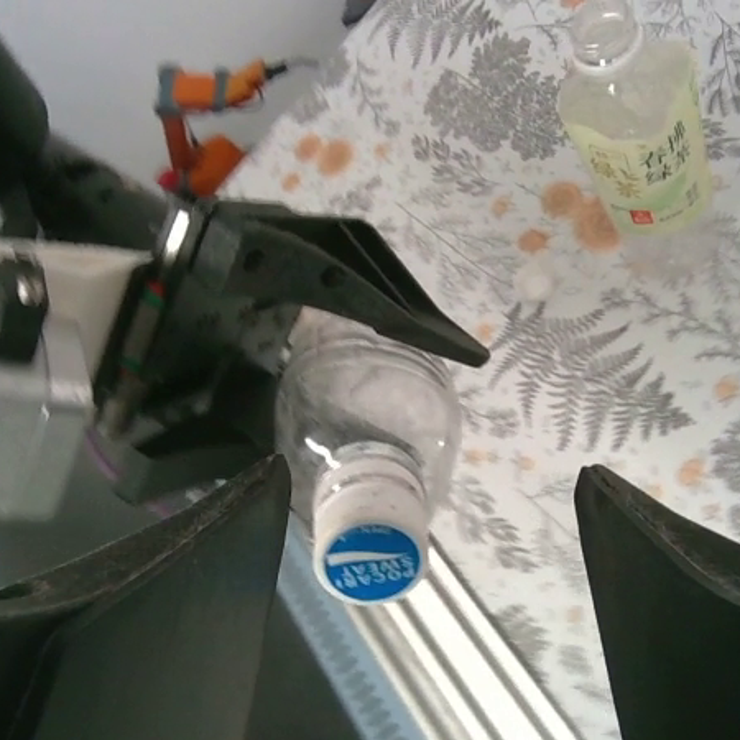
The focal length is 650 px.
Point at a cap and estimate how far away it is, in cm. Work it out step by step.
Position in the image: (372, 508)
Endpoints: (370, 456), (370, 604)
Apparent size = 604 - 456 = 148 px
Actual size ≈ 3.9 cm
Distance from the camera = focal length * actual size / apparent size = 650 * 3.9 / 148 = 17.1 cm
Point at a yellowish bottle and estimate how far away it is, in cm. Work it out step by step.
Position in the image: (630, 111)
Endpoints: (564, 126), (700, 106)
Apparent size = sqrt((700 - 564)^2 + (126 - 106)^2) = 137 px
Actual size ≈ 6.5 cm
Distance from the camera = focal length * actual size / apparent size = 650 * 6.5 / 137 = 30.8 cm
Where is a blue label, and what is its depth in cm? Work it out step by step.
Position in the image: (372, 563)
Endpoints: (324, 563), (420, 563)
Apparent size = 420 - 324 = 96 px
Actual size ≈ 2.4 cm
Distance from the camera = focal length * actual size / apparent size = 650 * 2.4 / 96 = 16.2 cm
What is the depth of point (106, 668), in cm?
6.8
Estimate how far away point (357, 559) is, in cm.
16.0
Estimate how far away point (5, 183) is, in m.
0.205
